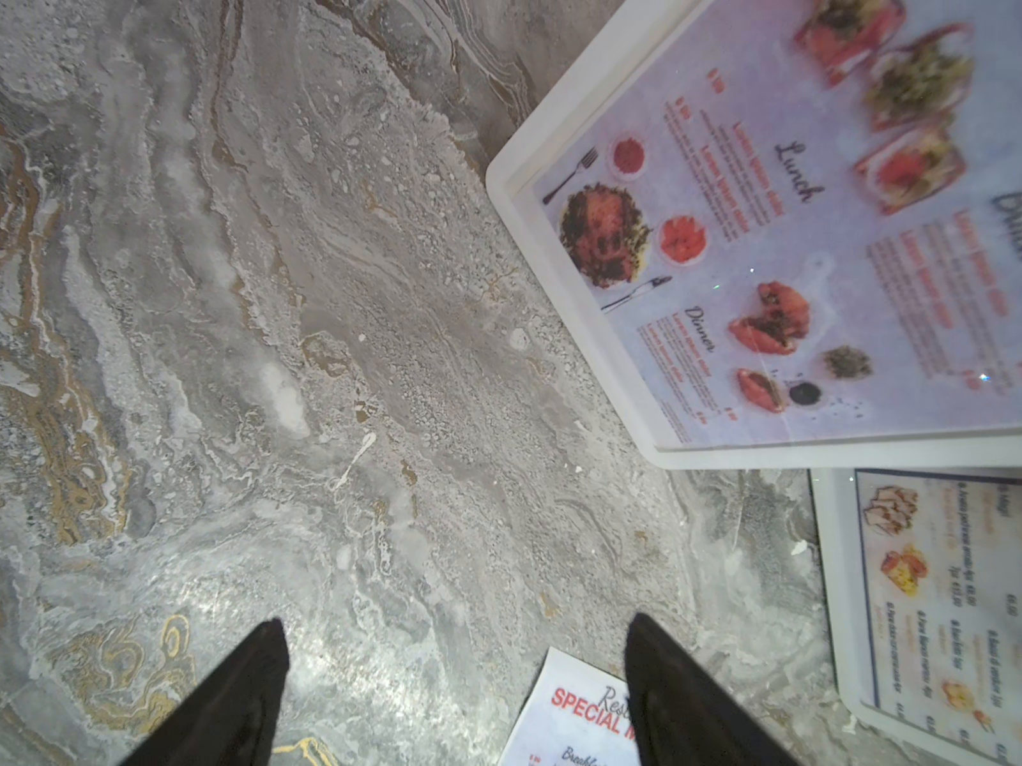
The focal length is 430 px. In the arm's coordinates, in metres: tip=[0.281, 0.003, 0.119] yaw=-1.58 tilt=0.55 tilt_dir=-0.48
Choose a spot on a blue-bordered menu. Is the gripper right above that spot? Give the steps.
Blue-bordered menu: at (946, 610)
Going straight down, the gripper lands at: (393, 513)
Offset right in the image ≈ 0.273 m
Offset up in the image ≈ -0.052 m
Image right, in the arm's axes = (cos(yaw), sin(yaw)) = (cos(-1.58), sin(-1.58)) = (-0.009, -1.000)
Image up, in the arm's axes = (-sin(yaw), cos(yaw)) = (1.000, -0.009)
Move = offset right * image right + offset up * image up = 0.273 * (-0.009, -1.000) + (-0.052) * (1.000, -0.009) = (-0.054, -0.273) m
Target = tip + move = (0.281, 0.003) + (-0.054, -0.273) = (0.227, -0.270) m
Distance to move = sqrt((-0.054)^2 + (-0.273)^2) = 0.278 m
Lined up (within 0.02 m)? 0.278 >= 0.02, so no
